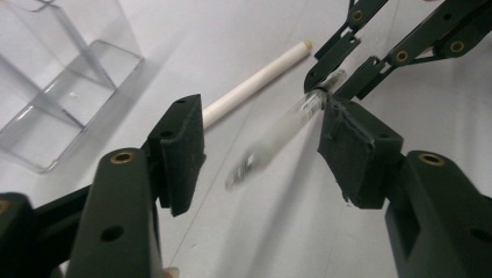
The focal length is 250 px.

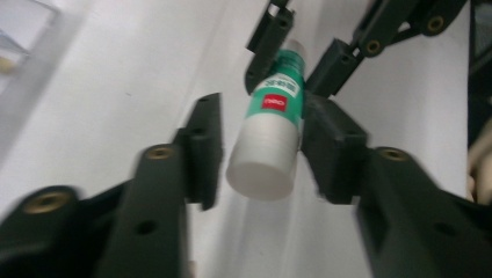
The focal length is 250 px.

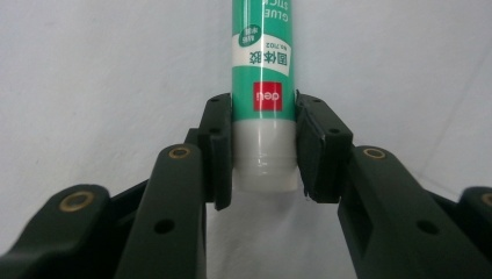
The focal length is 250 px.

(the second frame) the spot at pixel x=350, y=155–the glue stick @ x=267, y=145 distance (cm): 3
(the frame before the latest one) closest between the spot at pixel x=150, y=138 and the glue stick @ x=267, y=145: glue stick @ x=267, y=145
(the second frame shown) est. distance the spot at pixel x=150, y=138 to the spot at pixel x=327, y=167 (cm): 12
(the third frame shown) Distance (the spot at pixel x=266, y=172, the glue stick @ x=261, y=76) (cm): 3
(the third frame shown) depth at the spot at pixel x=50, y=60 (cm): 13
